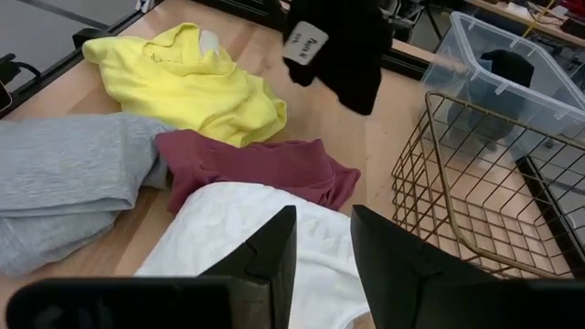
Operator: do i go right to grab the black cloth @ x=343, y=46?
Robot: Yes.
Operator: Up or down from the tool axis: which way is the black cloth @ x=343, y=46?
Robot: Up.
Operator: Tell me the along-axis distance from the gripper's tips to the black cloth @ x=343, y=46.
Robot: 226 mm.
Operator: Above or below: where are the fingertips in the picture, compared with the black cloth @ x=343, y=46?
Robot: Below.
